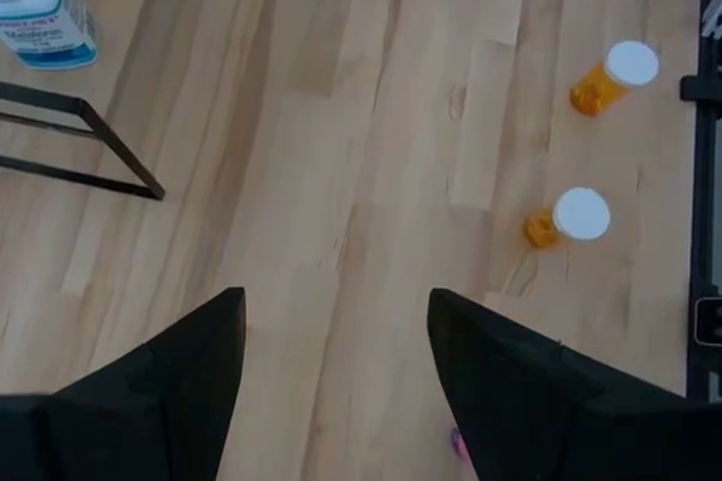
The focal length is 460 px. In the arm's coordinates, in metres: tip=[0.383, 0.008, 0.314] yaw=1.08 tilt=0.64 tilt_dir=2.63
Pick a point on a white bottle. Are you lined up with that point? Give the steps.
White bottle: pixel (30, 7)
Going straight down, the gripper lands at: (310, 356)
Offset right in the image ≈ -0.163 m
Offset up in the image ≈ 0.180 m
Image right, in the arm's axes = (cos(yaw), sin(yaw)) = (cos(1.08), sin(1.08)) = (0.471, 0.882)
Image up, in the arm's axes = (-sin(yaw), cos(yaw)) = (-0.882, 0.471)
Move = offset right × image right + offset up × image up = -0.163 × (0.471, 0.882) + 0.180 × (-0.882, 0.471) = (-0.236, -0.059) m
New position = tip + move = (0.383, 0.008) + (-0.236, -0.059) = (0.147, -0.051) m
Distance to move = √((-0.236)² + (-0.059)²) = 0.243 m
Lined up (within 0.02 m)? 0.243 ≥ 0.02, so no
